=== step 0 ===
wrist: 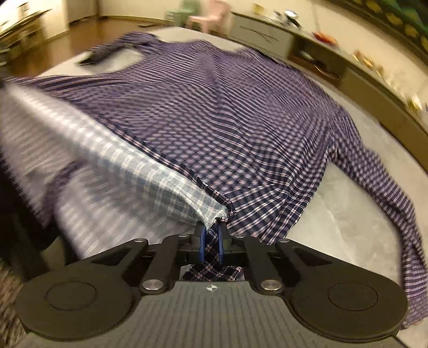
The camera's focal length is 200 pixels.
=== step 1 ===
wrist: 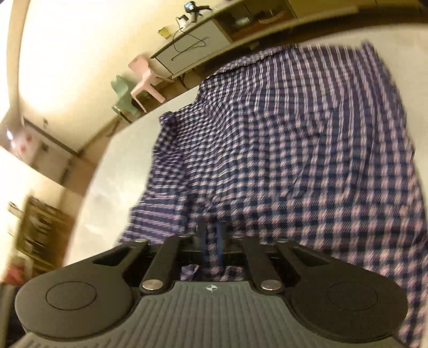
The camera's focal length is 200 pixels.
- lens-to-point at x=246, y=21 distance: 107.9 cm.
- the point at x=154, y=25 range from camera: 139.2 cm.
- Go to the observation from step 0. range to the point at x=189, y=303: 5.3 cm.
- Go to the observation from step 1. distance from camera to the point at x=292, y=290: 5.5 cm.
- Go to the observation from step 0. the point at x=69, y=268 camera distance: 5.8 cm.
